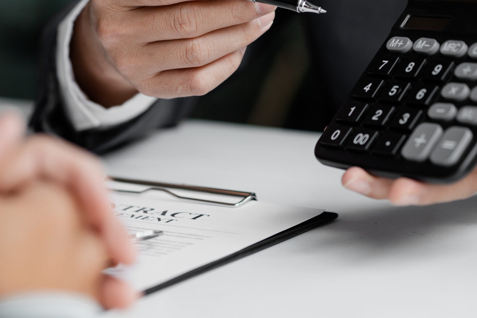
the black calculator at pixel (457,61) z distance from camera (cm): 55
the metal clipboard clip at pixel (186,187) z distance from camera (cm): 63
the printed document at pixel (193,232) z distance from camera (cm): 55
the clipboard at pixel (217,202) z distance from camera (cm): 60
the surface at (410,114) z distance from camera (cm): 54
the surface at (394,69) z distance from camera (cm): 57
